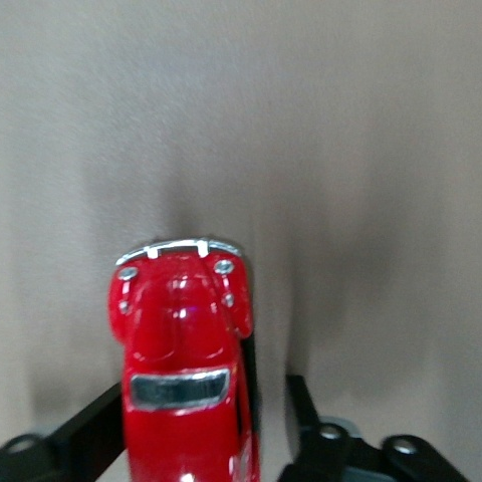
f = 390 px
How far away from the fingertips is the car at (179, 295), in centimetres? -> Around 6.0 centimetres.
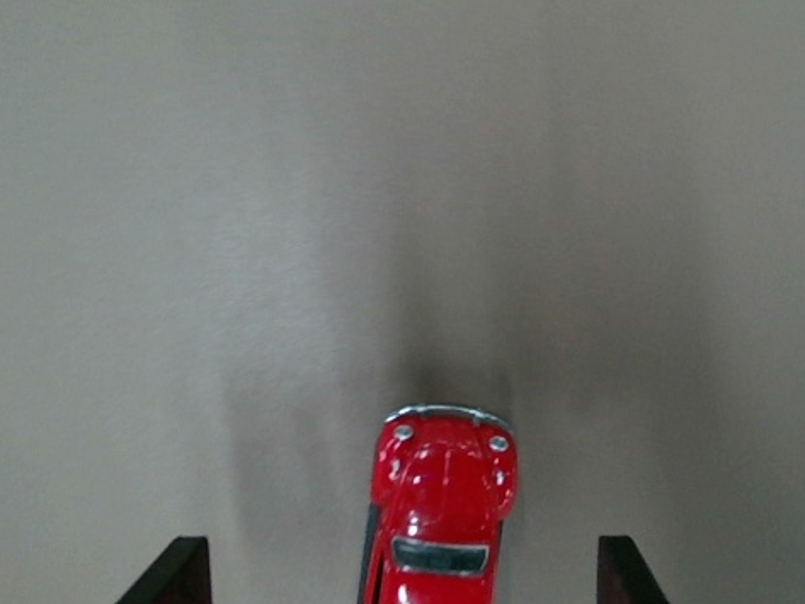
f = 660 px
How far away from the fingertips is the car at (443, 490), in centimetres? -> Around 2.8 centimetres.
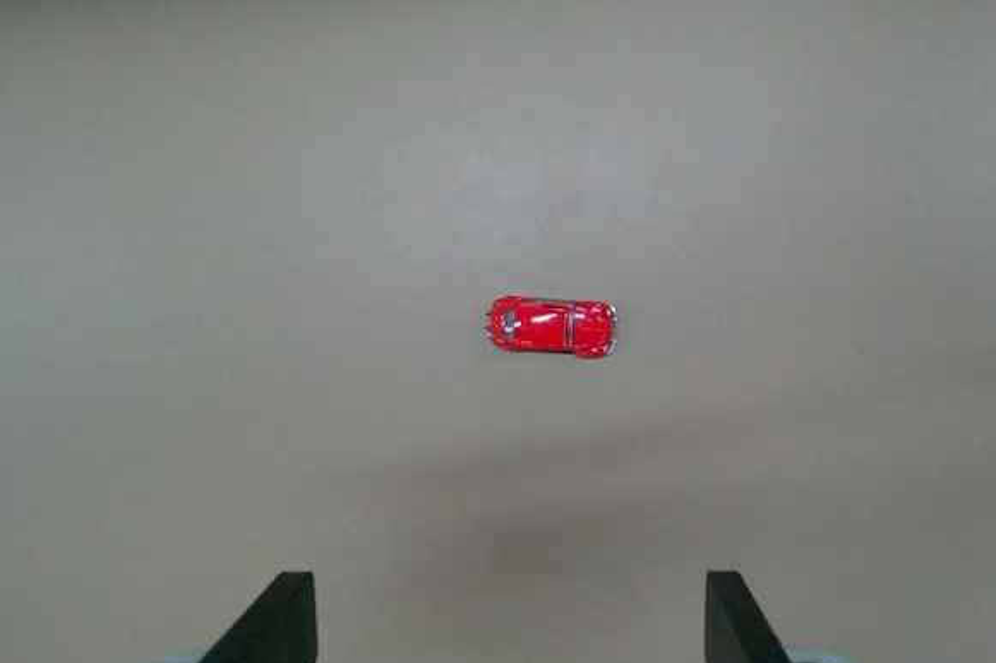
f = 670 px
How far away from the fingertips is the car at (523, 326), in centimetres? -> Around 38.5 centimetres.
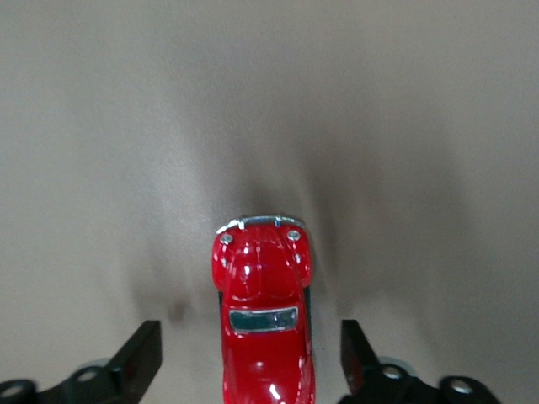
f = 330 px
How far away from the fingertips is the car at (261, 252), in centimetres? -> Around 5.5 centimetres.
